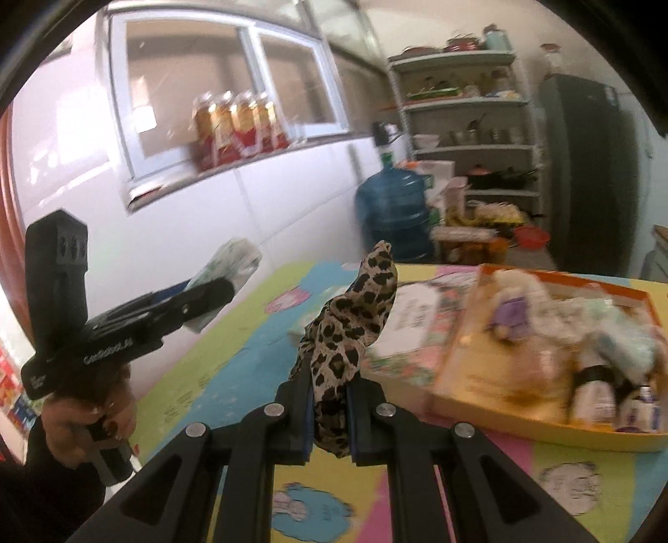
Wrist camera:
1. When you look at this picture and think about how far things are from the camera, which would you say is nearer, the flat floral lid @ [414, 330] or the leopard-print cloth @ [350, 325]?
That would be the leopard-print cloth.
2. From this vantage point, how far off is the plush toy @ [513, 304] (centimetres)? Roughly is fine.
I'd say 23 cm.
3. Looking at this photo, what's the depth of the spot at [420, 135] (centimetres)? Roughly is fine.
Looks like 157 cm.
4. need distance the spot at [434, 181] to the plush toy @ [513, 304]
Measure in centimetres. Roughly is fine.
115 cm or so.
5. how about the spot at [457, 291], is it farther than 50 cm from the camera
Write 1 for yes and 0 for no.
0
